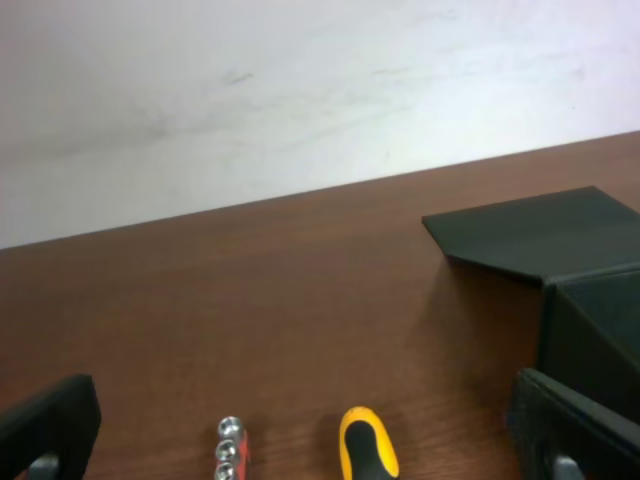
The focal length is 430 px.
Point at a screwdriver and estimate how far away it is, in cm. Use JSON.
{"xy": [367, 455], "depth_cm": 23.1}
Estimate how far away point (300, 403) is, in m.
0.305
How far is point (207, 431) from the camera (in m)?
0.297
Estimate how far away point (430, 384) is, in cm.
30.2
